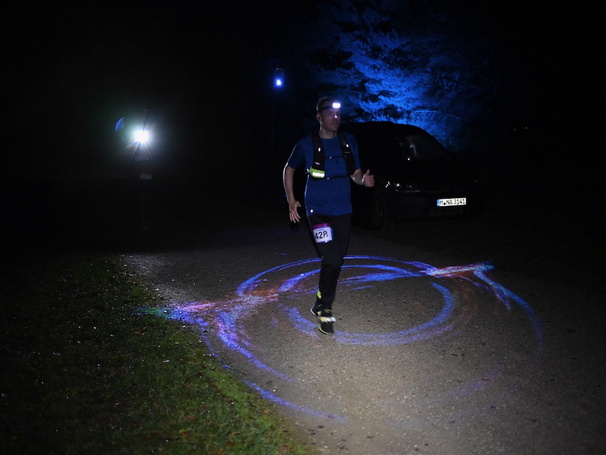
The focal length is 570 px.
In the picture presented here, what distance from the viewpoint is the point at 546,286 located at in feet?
23.3

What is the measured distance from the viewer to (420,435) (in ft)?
12.0

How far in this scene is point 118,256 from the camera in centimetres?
980

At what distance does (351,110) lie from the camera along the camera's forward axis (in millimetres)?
18322

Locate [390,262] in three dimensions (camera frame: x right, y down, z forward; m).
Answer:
(1.33, 0.53, 8.74)

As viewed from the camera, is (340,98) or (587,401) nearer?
(587,401)

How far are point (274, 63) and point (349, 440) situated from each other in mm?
15869

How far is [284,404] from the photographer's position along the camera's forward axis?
411 cm

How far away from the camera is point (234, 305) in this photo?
664cm

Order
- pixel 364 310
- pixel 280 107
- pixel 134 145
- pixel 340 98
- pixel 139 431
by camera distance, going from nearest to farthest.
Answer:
pixel 139 431 < pixel 364 310 < pixel 134 145 < pixel 340 98 < pixel 280 107

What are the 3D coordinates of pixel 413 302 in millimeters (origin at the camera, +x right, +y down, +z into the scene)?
(1259, 861, 6539)

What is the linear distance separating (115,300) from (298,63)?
14.2 metres

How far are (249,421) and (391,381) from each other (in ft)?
4.05

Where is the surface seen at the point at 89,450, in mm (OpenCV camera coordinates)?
(-1310, 1364, 3490)

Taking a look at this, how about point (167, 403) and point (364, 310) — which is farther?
point (364, 310)

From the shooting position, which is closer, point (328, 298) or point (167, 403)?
point (167, 403)

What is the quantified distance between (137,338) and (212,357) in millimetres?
867

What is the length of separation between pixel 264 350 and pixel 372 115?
46.5ft

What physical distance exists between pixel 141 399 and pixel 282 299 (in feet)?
9.41

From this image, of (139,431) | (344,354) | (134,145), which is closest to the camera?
(139,431)

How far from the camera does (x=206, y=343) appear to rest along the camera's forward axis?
5.37m

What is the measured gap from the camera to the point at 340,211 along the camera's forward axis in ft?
18.4

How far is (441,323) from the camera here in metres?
5.80
